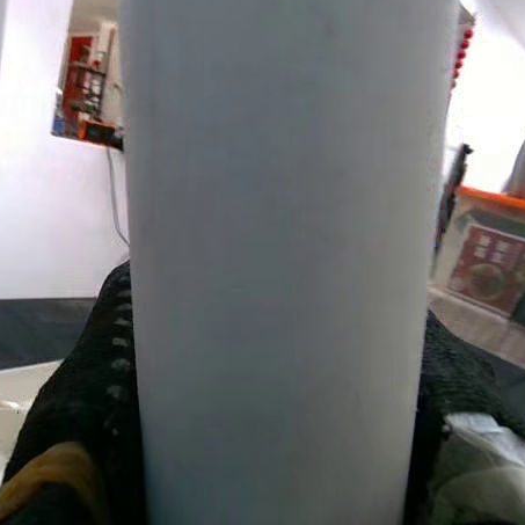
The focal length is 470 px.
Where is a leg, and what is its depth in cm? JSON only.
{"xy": [284, 234], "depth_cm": 5.1}
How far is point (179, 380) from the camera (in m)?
0.06
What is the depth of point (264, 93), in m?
0.05
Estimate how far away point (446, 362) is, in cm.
6.3
